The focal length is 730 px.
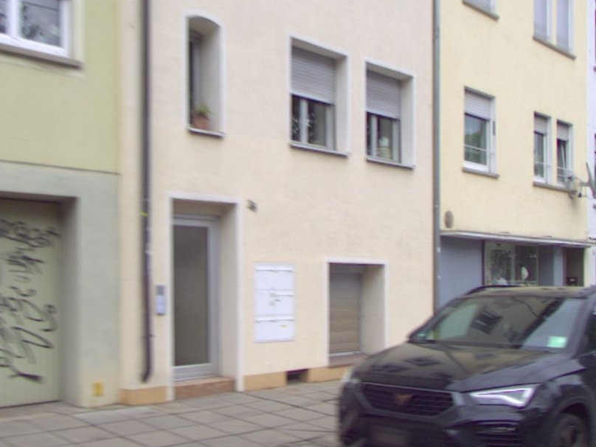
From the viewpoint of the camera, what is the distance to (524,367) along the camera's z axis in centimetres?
542

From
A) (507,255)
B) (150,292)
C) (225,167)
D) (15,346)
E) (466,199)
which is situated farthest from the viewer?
(507,255)

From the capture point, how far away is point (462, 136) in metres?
14.2

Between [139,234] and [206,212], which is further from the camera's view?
[206,212]

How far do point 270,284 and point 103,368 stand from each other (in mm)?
2733

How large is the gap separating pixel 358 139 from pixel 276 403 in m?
4.51

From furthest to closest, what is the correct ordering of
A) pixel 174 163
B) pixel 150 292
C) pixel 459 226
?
pixel 459 226 → pixel 174 163 → pixel 150 292

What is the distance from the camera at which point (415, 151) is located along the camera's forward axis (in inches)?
503

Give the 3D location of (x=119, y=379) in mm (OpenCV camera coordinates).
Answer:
(-2069, 1739, 8230)

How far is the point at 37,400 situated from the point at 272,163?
4350 mm

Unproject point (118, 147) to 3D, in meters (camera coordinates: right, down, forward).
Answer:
(-2.09, -0.86, 8.42)

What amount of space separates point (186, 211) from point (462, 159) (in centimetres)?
664

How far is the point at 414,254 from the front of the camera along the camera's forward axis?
41.4 feet

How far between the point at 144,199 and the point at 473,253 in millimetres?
7904

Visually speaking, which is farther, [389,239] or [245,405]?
[389,239]

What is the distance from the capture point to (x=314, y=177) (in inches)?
425

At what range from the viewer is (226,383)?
9.30 m

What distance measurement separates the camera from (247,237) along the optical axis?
9708 mm

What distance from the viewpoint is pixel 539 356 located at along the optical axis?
560cm

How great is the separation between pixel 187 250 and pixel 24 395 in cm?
334

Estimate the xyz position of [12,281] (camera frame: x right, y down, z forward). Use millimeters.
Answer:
(-3139, 601, 7716)

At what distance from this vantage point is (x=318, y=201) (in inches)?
426
